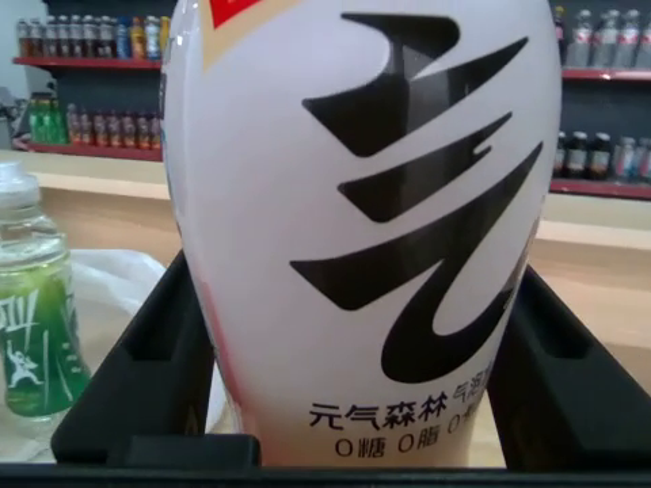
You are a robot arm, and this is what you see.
depth to the spot at pixel (609, 164) - 5.8ft
lens-to-spot at pixel (91, 23) distance - 6.2ft
deeper of the spot at pixel (148, 210) and the spot at pixel (38, 324) - The spot at pixel (148, 210)
closer: the spot at pixel (640, 54) or the spot at pixel (446, 275) - The spot at pixel (446, 275)
